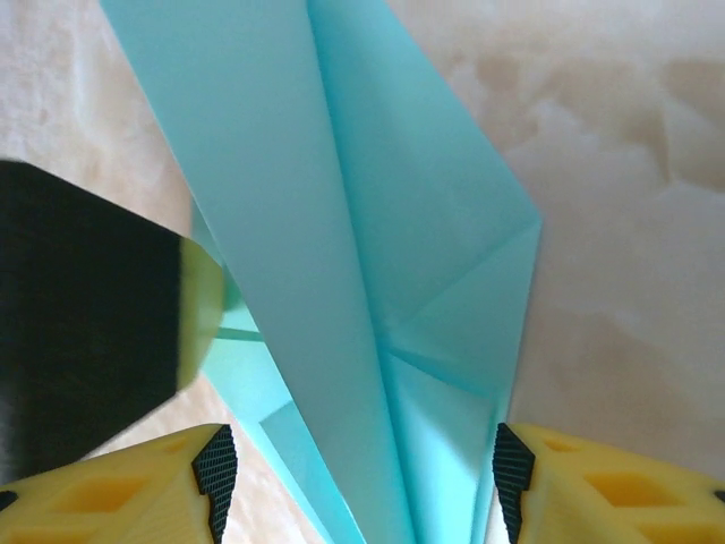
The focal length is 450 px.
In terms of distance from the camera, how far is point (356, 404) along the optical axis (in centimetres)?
11.7

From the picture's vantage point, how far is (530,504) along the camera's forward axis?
75 millimetres

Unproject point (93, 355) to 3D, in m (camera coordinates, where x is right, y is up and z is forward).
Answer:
(-0.051, -0.015, 0.083)

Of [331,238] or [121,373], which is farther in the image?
[331,238]

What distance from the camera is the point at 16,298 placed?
0.072 meters

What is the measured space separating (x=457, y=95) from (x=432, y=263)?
0.131 feet

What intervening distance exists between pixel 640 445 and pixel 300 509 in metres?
0.107

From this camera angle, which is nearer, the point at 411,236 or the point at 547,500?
the point at 547,500

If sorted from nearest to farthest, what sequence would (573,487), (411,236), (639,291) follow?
(573,487)
(639,291)
(411,236)

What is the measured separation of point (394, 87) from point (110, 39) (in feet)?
0.528

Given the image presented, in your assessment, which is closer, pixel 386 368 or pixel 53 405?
pixel 53 405

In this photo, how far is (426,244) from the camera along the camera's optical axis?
11.2cm

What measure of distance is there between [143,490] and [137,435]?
17.5 cm

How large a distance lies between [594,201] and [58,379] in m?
0.107

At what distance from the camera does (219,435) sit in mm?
85

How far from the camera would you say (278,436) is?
151 mm

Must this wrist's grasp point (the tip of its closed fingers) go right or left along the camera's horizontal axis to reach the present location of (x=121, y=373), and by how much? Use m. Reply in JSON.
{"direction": "left", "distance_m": 0.049}

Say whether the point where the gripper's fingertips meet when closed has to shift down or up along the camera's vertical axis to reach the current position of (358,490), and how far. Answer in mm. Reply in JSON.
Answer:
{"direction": "down", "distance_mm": 21}

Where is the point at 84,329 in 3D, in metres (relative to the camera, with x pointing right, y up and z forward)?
(-0.051, -0.010, 0.082)

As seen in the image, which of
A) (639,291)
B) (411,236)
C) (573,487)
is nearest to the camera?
(573,487)

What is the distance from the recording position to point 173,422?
0.194m

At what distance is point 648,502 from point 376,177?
0.292 ft

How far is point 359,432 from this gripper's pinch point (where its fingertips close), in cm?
2.4

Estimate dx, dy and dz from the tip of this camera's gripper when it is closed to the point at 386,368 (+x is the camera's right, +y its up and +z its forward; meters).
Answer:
(0.006, 0.010, 0.028)

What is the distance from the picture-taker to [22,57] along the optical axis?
0.865ft

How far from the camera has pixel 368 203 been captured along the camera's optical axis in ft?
0.396

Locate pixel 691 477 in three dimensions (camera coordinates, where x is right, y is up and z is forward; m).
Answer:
(0.049, -0.030, 0.066)
